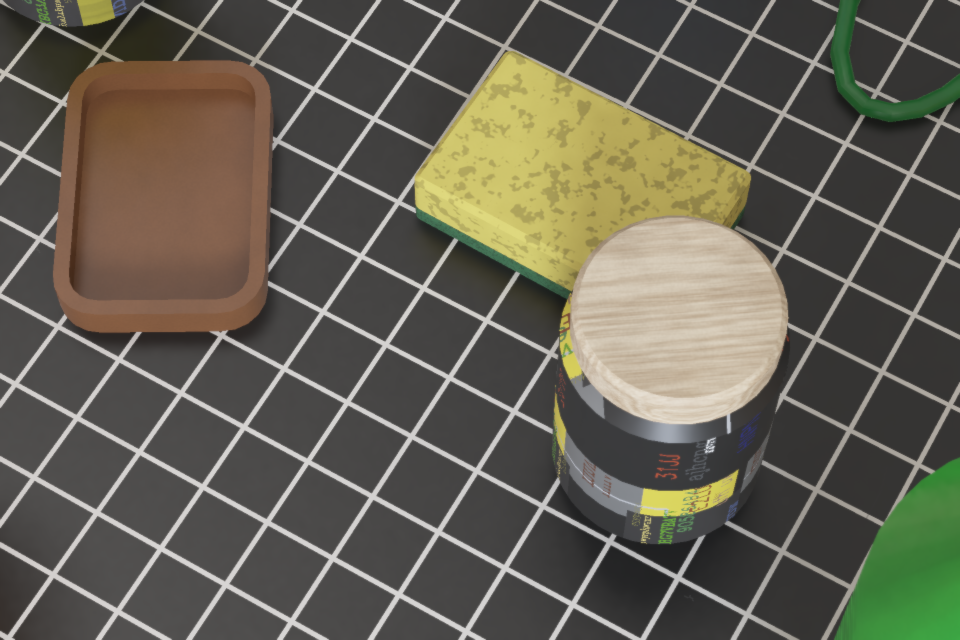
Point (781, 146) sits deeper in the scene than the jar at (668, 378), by 16 cm.
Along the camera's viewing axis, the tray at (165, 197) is 80 cm out.
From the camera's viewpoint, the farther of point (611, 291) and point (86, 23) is point (86, 23).
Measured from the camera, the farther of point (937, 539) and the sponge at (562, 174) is the sponge at (562, 174).
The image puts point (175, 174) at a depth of 81 cm.
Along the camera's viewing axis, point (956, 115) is 82 cm out.
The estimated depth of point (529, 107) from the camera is 80 cm.
